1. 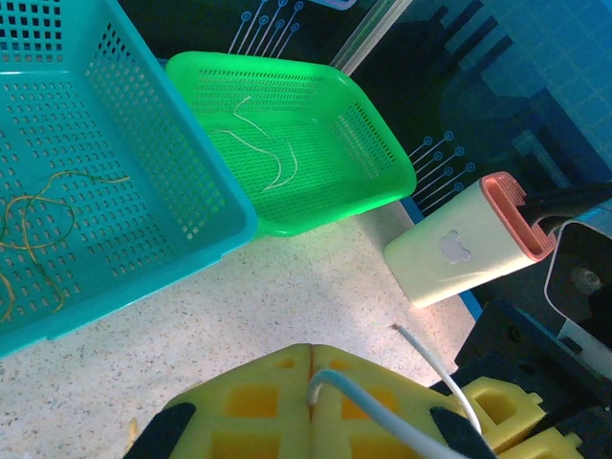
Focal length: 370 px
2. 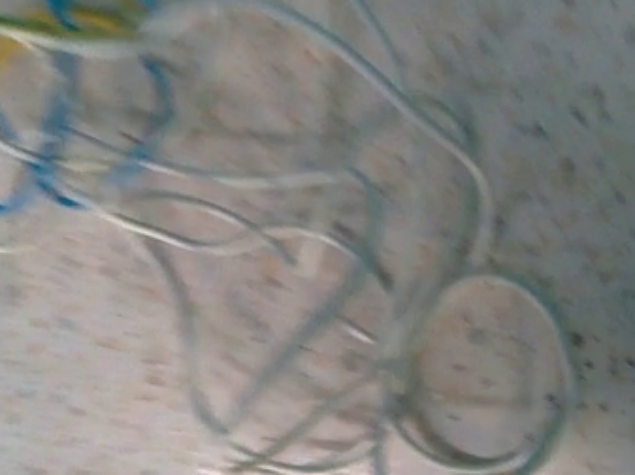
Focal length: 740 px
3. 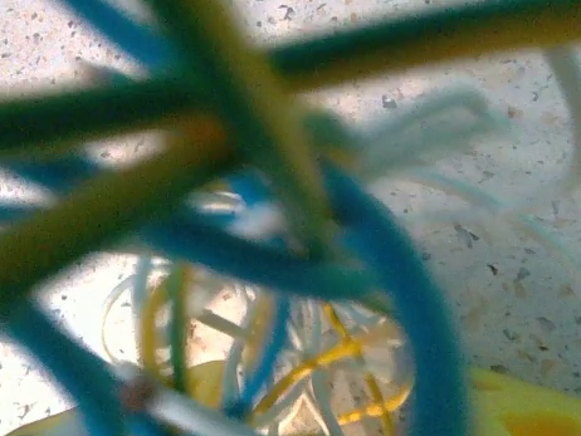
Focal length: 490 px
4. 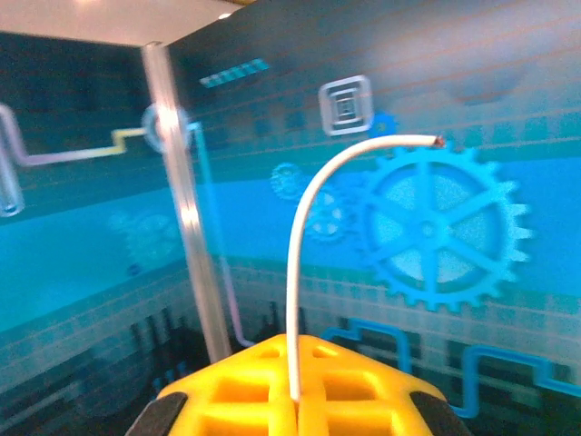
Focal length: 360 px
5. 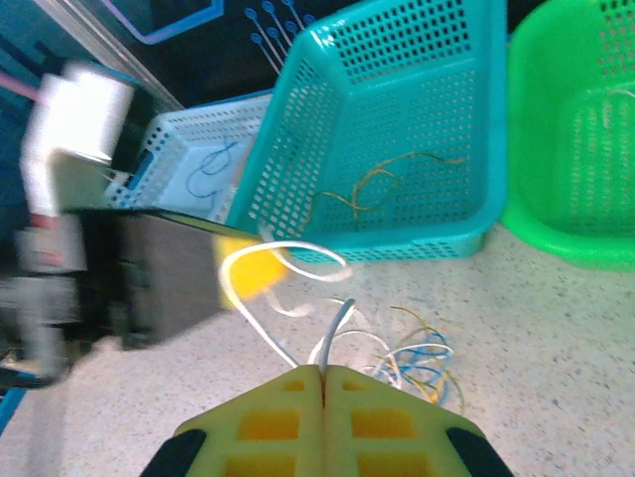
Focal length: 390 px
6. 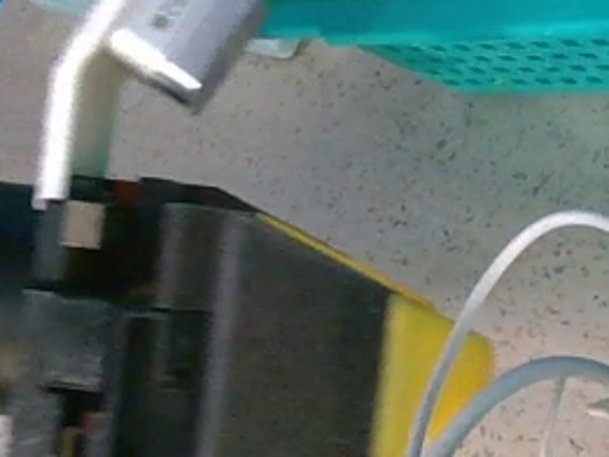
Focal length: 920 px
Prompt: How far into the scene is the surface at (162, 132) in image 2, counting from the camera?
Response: Judging by eye, the surface at (162, 132) in image 2 is 16.0 centimetres from the camera.

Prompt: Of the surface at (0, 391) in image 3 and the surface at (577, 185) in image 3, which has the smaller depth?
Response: Of the surface at (577, 185) in image 3 and the surface at (0, 391) in image 3, the one nearer the lens is the surface at (577, 185) in image 3.

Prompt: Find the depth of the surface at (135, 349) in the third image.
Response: Relative to the camera, the surface at (135, 349) in the third image sits at a depth of 13.2 centimetres.

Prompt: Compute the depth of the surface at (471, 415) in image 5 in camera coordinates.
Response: The camera sees the surface at (471, 415) in image 5 at a depth of 30.1 centimetres.

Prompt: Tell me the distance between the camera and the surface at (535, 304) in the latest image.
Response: Seen from the camera, the surface at (535, 304) in the latest image lies at a depth of 32.7 centimetres.

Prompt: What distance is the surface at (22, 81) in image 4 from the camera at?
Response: The distance between the lens and the surface at (22, 81) in image 4 is 66.4 centimetres.

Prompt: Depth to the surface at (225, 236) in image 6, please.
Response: The surface at (225, 236) in image 6 has a depth from the camera of 17.3 centimetres.

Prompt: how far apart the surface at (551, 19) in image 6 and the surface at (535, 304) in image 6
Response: Measured in 3D, the distance from the surface at (551, 19) in image 6 to the surface at (535, 304) in image 6 is 12.3 centimetres.

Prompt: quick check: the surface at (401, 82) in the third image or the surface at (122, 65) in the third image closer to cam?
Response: Out of the surface at (401, 82) in the third image and the surface at (122, 65) in the third image, closest to the camera is the surface at (401, 82) in the third image.

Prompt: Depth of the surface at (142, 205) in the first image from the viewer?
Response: Relative to the camera, the surface at (142, 205) in the first image sits at a depth of 42.3 centimetres.

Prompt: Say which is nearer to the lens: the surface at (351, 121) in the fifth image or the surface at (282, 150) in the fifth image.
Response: Of the surface at (351, 121) in the fifth image and the surface at (282, 150) in the fifth image, the one in front from the camera's view is the surface at (282, 150) in the fifth image.

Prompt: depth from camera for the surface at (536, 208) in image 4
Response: In camera coordinates, the surface at (536, 208) in image 4 has a depth of 48.3 centimetres.

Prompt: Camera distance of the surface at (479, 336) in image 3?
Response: The distance from the camera to the surface at (479, 336) in image 3 is 9.3 centimetres.

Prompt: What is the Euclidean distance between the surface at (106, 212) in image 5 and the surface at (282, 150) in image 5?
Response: Measured in 3D, the distance from the surface at (106, 212) in image 5 to the surface at (282, 150) in image 5 is 31.2 centimetres.

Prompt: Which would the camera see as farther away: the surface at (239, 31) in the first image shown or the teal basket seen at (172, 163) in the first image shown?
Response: Of the surface at (239, 31) in the first image shown and the teal basket seen at (172, 163) in the first image shown, the one with the larger depth is the surface at (239, 31) in the first image shown.

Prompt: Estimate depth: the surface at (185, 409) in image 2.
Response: From the lens, the surface at (185, 409) in image 2 is about 16.1 centimetres away.

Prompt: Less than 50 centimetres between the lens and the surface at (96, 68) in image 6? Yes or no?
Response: Yes

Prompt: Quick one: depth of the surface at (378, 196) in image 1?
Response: The depth of the surface at (378, 196) in image 1 is 53.0 centimetres.

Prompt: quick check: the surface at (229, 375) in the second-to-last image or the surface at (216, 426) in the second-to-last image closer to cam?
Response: Of the surface at (229, 375) in the second-to-last image and the surface at (216, 426) in the second-to-last image, the one in front from the camera's view is the surface at (216, 426) in the second-to-last image.

